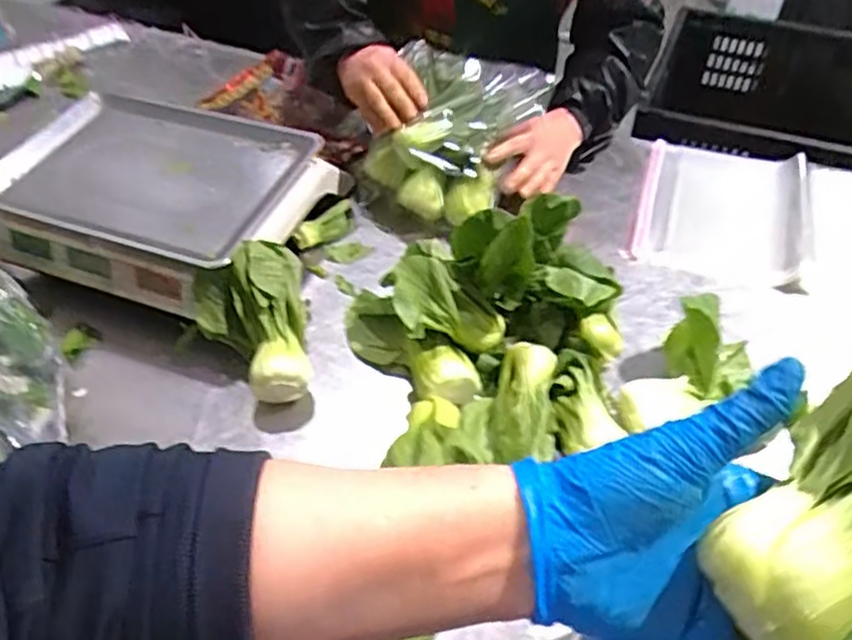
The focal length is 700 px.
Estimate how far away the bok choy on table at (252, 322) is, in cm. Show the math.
Edges: (259, 240), (259, 402)
Physical size ~ 16.4 cm
Apparent size = 402 - 240 = 162 px
Depth = focal length * physical size / apparent size = 700 * 16.4 / 162 = 70.9 cm
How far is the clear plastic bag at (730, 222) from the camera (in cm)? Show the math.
Edges: (630, 228), (812, 226)
Physical size ~ 23.1 cm
Apparent size = sqrt((812 - 630)**2 + (228 - 226)**2) = 182 px
Depth = focal length * physical size / apparent size = 700 * 23.1 / 182 = 88.8 cm
